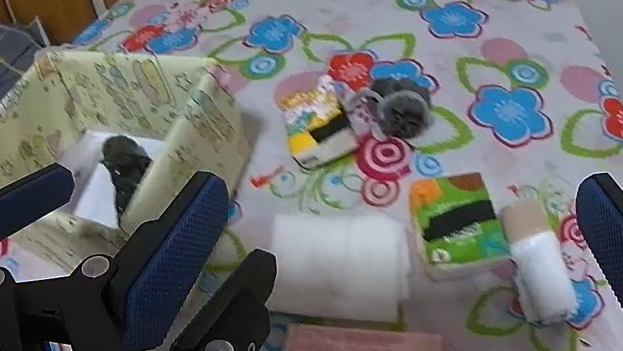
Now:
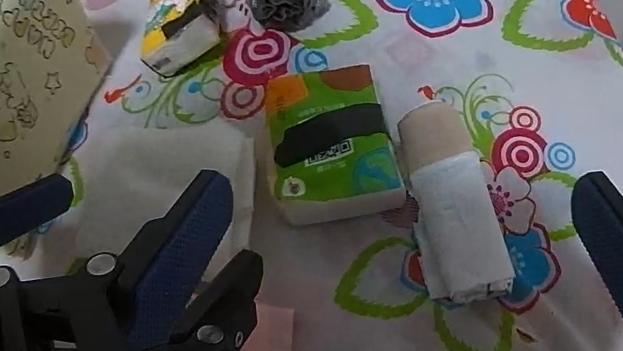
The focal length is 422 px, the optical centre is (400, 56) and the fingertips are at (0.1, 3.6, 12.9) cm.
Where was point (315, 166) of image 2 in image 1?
[454, 241]
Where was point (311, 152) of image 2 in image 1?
[448, 232]
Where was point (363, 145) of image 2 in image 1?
[486, 227]
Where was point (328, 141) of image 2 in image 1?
[461, 225]
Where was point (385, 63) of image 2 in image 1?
[483, 168]
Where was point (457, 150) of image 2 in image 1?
[539, 229]
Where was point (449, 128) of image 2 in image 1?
[533, 215]
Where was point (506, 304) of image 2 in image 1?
[572, 325]
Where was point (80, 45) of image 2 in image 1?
[235, 140]
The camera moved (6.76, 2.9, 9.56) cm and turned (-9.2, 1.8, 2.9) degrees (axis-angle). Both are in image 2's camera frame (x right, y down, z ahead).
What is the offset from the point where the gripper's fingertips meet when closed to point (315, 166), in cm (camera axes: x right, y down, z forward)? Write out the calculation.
In image 1: (454, 241)
Lens distortion: too large to triangulate
Depth ≈ 17.3 cm
Right of the camera ≈ -3.7 cm
Down from the camera ≈ 4.7 cm
From the fingertips = (right, down, depth) − fingertips = (-3.7, 4.7, 17.3) − (0.1, 3.6, 12.9) = (-3.8, 1.1, 4.4) cm
Is that point where the fingertips would close? no
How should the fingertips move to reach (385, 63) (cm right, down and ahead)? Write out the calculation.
In image 1: (483, 168)
Lens distortion: small
Without the rotation = (483, 168) rotated by (9.2, -1.8, -2.9) degrees = (471, 94)
Shift in x = 471 − 385 = 86 px
Pixels from centre = 471 − 400 = 71 px
Depth = (focal length × move right − pixels from centre × move ahead) / shift = (422 × 6.76 − 71 × 9.56) / 86 = (2852.72 − 678.76) / 86 = 2173.96 / 86 = 25.3 cm
Right of the camera = (x − centre x) × depth / focal length = (385 − 400) × 25.3 / 422 = -0.9 cm
Down from the camera = (y − centre y) × depth / focal length = (63 − 56) × 25.3 / 422 = 0.4 cm
From the fingertips = (right, down, depth) − fingertips = (-0.9, 0.4, 25.3) − (0.1, 3.6, 12.9) = (-1.0, -3.2, 12.4) cm
Is that point where the fingertips would close? no
